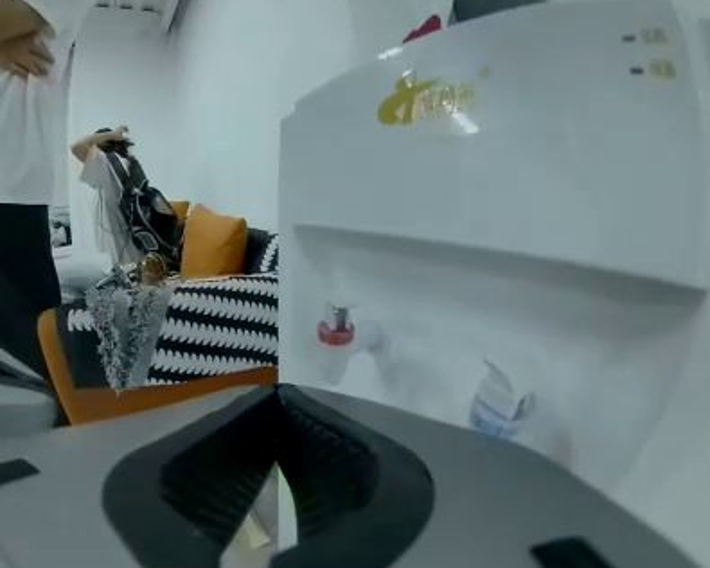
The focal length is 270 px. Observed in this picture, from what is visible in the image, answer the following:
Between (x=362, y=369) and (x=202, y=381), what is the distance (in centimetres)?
46.7

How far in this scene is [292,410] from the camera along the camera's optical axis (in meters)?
0.098

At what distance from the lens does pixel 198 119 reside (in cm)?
124.5

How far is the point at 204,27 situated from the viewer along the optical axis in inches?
40.72

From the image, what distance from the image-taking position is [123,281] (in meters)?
0.851

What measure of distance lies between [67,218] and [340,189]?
3029 millimetres

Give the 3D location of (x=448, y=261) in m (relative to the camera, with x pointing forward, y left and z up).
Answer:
(0.164, -0.056, 0.013)

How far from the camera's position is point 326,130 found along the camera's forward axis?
0.165 metres

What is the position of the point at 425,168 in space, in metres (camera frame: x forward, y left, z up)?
(0.126, -0.036, 0.055)

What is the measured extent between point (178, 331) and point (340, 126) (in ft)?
1.669

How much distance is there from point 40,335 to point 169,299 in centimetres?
29.3

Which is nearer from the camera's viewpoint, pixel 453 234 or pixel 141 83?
pixel 453 234

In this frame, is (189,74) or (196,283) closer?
(196,283)

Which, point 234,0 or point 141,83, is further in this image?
point 141,83

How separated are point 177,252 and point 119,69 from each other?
2.114 m

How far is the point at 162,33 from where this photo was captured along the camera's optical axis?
1.472 m

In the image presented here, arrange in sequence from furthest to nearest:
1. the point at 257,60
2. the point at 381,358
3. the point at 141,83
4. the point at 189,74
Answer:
the point at 141,83, the point at 189,74, the point at 257,60, the point at 381,358

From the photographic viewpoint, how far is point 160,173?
1.854 metres

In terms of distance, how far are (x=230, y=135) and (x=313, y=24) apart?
2.090 ft

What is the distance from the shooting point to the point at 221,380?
21.72 inches

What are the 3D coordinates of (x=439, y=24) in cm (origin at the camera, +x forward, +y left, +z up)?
(14.4, -7.1, 17.6)

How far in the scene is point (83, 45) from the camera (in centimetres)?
105.4

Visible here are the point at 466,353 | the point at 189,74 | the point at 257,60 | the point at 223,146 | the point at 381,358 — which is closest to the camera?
the point at 466,353
